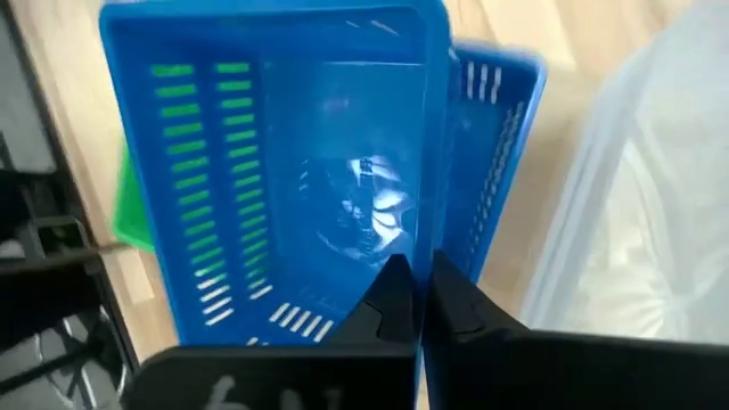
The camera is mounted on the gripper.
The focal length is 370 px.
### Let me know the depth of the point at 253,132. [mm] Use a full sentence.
From the lens, the point at 253,132 is about 167 mm away.

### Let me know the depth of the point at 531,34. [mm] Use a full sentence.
From the lens, the point at 531,34 is about 266 mm away.

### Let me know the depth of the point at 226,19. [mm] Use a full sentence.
From the lens, the point at 226,19 is about 105 mm away.

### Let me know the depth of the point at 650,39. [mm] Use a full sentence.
From the lens, the point at 650,39 is about 245 mm away.

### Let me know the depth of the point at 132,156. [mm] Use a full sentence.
From the lens, the point at 132,156 is about 132 mm away.

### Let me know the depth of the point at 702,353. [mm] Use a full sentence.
From the lens, the point at 702,353 is about 35 mm away.

